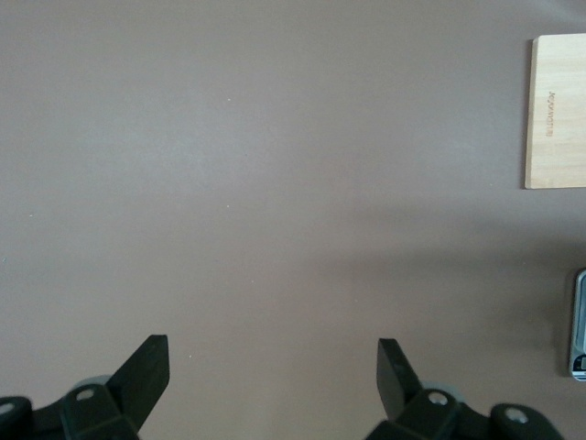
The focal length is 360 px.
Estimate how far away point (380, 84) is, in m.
0.582
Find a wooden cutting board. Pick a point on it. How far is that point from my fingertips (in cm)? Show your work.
Where the fingertips would meet: pixel (273, 358), depth ≈ 16.4 cm
Wooden cutting board: pixel (556, 130), depth ≈ 58.1 cm
Ahead = object depth - fingertip depth = 58.1 - 16.4 = 41.7 cm
Right of the fingertips ≈ 44.1 cm
Down from the fingertips ≈ -21.6 cm
Distance = sqrt(ahead^2 + right^2 + down^2) = sqrt(41.7^2 + 44.1^2 + (-21.6)^2) = 64.4 cm
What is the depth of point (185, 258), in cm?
62.2
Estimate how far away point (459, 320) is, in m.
0.631
